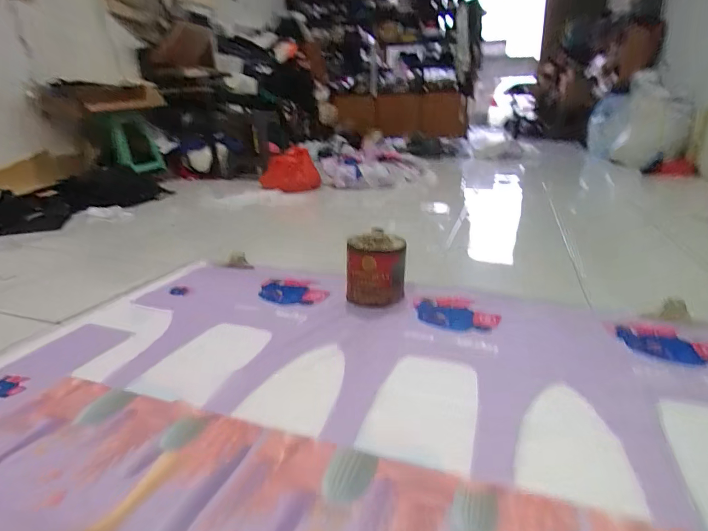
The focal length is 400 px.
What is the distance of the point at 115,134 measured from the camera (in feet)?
8.19

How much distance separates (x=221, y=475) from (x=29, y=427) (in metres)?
0.35

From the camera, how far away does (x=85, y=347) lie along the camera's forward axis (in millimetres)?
867

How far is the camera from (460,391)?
0.67 metres

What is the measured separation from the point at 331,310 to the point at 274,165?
1930 mm

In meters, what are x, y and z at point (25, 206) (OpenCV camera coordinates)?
(-1.492, -0.269, 1.898)

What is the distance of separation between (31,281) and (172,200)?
100.4 centimetres

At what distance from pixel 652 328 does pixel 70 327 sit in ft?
4.23

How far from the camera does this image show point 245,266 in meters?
1.26

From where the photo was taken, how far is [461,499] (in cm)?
48.7

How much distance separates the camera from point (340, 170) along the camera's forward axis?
2.56 metres

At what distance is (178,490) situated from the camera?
52.4cm

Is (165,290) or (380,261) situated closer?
(380,261)

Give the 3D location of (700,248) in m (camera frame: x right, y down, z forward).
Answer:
(1.500, -0.072, 1.638)

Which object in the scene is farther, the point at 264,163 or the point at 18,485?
the point at 264,163

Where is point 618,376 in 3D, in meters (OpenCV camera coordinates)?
(0.479, 0.200, 0.693)

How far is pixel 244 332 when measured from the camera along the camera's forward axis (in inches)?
35.39

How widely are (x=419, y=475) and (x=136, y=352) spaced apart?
639 mm

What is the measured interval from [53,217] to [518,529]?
7.339ft

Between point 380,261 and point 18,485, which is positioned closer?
point 18,485

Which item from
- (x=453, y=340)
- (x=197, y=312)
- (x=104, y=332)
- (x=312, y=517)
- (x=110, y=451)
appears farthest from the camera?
(x=197, y=312)

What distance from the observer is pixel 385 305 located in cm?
99.7

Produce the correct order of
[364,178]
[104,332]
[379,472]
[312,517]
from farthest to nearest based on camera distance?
[364,178]
[104,332]
[379,472]
[312,517]
